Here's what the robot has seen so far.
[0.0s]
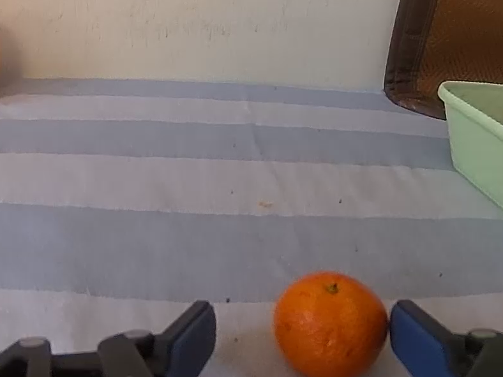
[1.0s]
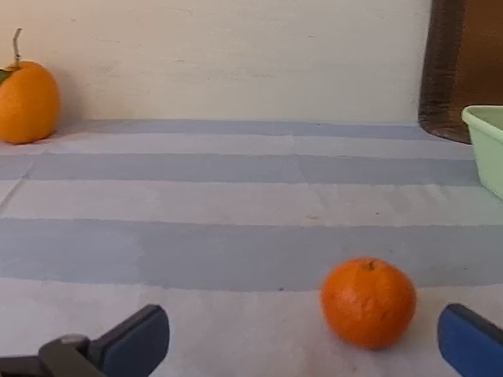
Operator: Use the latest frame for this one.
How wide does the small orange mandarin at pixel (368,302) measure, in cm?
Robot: Something like 3.9 centimetres.
